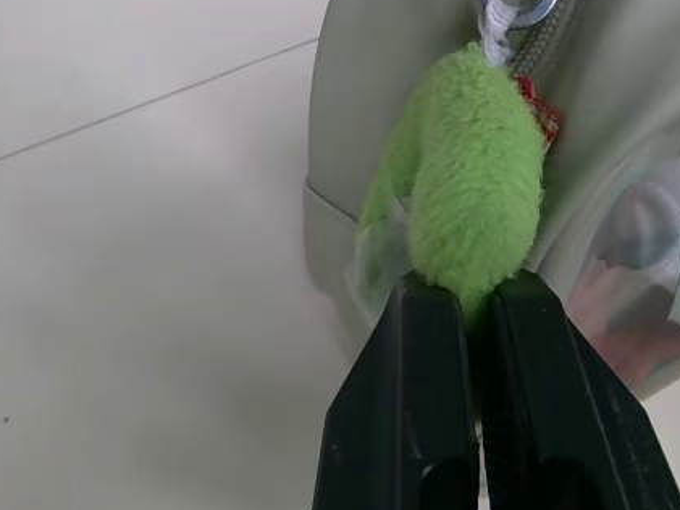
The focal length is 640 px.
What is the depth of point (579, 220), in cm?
10.3
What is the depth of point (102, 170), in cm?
25.3
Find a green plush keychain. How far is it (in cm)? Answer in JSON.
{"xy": [462, 162], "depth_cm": 8.7}
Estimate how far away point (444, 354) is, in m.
0.070
